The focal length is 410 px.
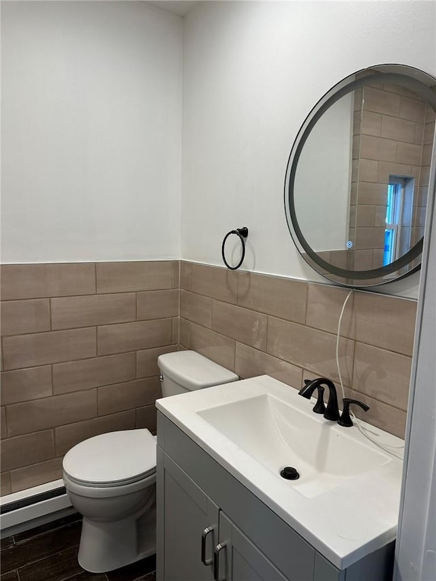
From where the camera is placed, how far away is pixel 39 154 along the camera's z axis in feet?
6.13

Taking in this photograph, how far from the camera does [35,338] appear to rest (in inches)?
76.4

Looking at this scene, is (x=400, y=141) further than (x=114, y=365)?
No

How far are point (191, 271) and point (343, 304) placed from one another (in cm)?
103

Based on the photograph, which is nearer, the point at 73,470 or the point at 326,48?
the point at 326,48

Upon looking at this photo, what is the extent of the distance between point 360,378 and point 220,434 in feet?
1.57

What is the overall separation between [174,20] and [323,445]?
7.04 ft

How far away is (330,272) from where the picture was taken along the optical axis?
1.39m

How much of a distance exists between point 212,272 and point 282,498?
1239mm

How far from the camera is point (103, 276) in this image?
6.86ft

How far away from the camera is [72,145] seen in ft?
6.37

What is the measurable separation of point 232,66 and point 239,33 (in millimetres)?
127

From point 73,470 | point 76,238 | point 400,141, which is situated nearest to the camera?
point 400,141

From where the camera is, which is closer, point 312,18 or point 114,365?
point 312,18

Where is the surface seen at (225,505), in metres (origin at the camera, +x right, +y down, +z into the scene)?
(0.02, 0.58, 1.12)

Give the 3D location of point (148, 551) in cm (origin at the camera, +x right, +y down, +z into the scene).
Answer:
(-32, 119, 187)

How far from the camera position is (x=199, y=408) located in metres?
1.39

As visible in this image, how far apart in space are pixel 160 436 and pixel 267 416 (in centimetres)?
39

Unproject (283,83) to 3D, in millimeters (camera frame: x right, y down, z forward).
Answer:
(249, -784, 1558)

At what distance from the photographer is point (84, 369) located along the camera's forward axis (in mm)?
2094

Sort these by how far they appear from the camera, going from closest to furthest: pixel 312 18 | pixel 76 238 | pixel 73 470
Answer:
pixel 312 18, pixel 73 470, pixel 76 238

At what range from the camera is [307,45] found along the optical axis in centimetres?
144

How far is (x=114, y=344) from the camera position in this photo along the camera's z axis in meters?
2.17
